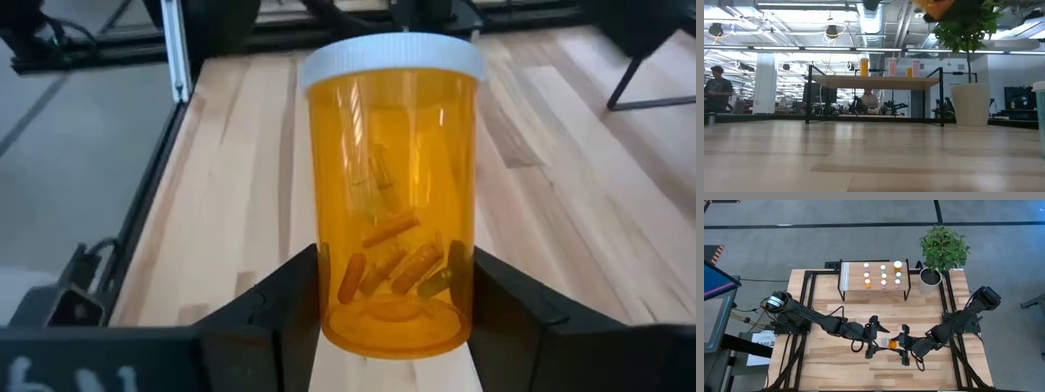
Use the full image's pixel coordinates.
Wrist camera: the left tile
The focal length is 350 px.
What gripper opening do I need for the orange medicine bottle at [392, 207] in millimetres? -> 36 mm
Please tell me how long the orange medicine bottle at [392, 207] is. Give it in millimetres. -> 65 mm
Tell me the distance from the camera to the orange medicine bottle at [392, 207]. Give it in millimetres. -> 73 mm
